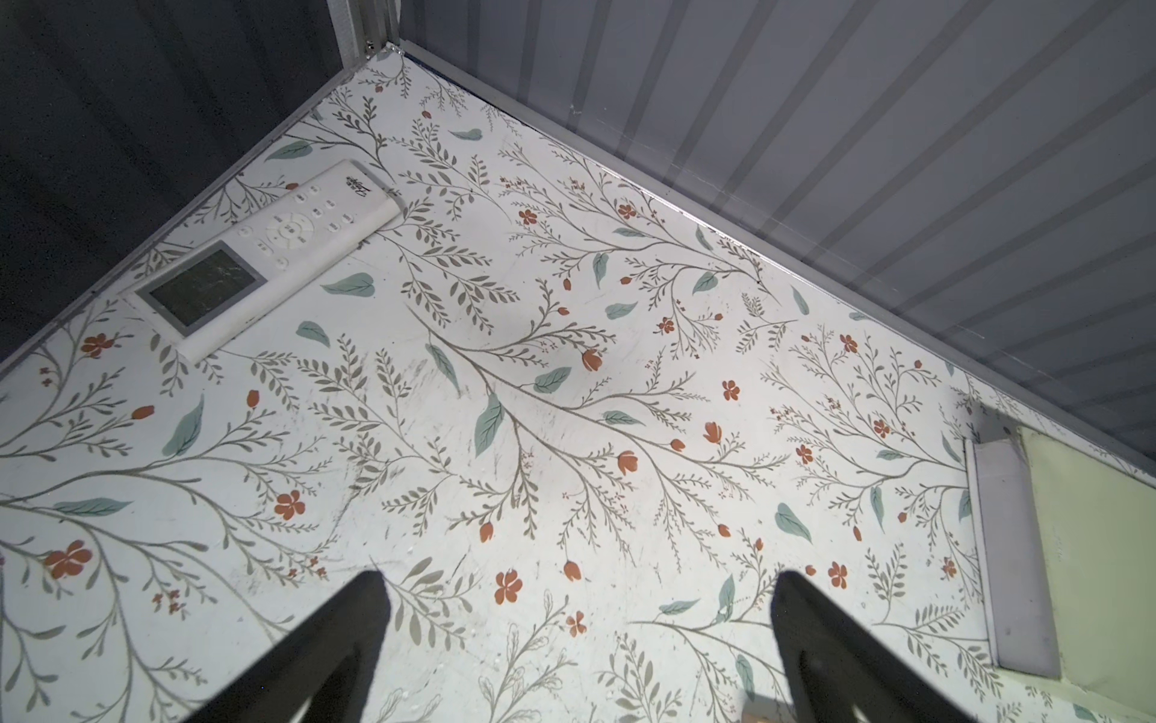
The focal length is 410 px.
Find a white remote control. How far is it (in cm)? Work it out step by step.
Position in the image: (202, 299)
Edges: (240, 220), (289, 296)
Span in pixels = sqrt((289 - 240)^2 + (296 - 220)^2) = 90 px
Actual span: about 5.5 cm
Distance from the camera = focal length * actual span / span in pixels = 410 * 5.5 / 90 = 25.1 cm
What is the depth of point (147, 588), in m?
0.195
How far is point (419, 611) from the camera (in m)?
0.220
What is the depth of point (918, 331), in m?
0.436
